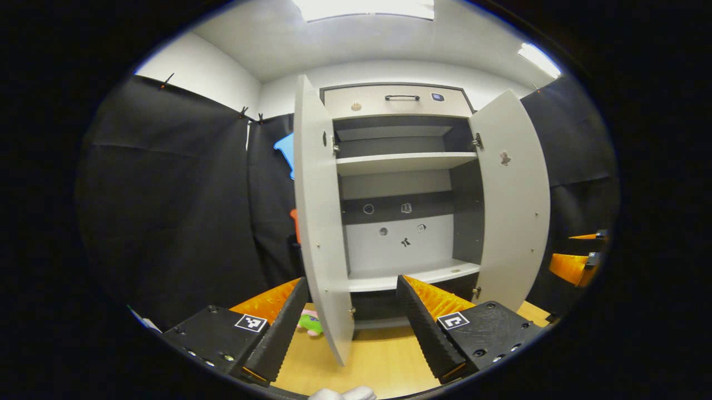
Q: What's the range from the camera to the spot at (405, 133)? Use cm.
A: around 67 centimeters
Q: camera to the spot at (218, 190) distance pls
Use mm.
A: around 687 millimeters
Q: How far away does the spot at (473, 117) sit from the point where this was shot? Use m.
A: around 0.42 meters
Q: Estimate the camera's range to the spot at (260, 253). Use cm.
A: around 93 centimeters
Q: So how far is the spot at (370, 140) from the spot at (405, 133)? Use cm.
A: around 16 centimeters
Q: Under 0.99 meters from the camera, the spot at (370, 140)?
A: yes
